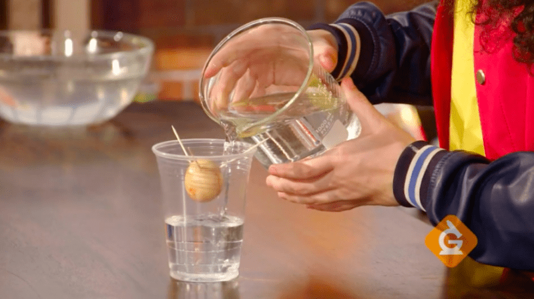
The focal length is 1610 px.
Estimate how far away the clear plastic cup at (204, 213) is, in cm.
150.1
